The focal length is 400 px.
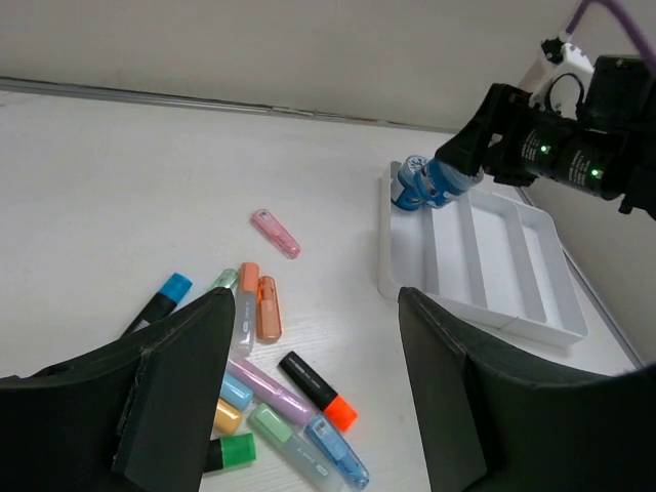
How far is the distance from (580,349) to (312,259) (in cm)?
46.1

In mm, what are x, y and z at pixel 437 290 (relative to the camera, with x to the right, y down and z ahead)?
(150, 55, 567)

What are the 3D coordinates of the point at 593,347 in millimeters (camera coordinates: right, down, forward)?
(433, 158, 653)

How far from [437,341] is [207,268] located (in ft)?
1.43

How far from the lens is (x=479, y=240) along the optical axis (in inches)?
27.58

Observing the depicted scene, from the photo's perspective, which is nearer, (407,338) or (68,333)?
(407,338)

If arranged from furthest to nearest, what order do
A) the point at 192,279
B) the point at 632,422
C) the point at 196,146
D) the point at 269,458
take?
the point at 196,146
the point at 192,279
the point at 269,458
the point at 632,422

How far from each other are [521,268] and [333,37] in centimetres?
50.4

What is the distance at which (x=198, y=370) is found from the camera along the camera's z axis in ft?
0.36

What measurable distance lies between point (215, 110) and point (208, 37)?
0.364ft

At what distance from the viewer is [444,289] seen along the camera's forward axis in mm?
605

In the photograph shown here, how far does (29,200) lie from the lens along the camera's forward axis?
1.521 feet

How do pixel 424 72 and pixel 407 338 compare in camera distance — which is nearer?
pixel 407 338

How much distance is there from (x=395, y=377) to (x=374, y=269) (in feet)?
0.52

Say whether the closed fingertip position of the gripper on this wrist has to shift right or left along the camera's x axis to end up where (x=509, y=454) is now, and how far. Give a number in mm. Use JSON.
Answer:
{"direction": "right", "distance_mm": 34}

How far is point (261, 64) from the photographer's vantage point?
0.66 metres

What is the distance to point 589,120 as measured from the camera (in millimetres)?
348

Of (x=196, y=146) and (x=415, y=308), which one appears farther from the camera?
(x=196, y=146)

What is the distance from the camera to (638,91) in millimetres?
316

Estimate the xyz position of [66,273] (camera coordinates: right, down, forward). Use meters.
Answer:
(-0.286, 0.023, 0.430)

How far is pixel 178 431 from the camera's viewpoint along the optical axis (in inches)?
3.78

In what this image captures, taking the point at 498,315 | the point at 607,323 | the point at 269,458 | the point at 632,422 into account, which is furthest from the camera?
the point at 607,323

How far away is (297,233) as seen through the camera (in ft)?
1.89

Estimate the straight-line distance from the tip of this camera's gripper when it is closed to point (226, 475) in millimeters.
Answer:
311

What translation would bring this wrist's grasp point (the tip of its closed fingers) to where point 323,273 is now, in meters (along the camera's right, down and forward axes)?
(-0.004, 0.013, 0.400)

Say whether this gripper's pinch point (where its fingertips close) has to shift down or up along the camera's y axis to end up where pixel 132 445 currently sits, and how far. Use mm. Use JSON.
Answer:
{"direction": "down", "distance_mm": 20}

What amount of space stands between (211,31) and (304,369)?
50.8 cm
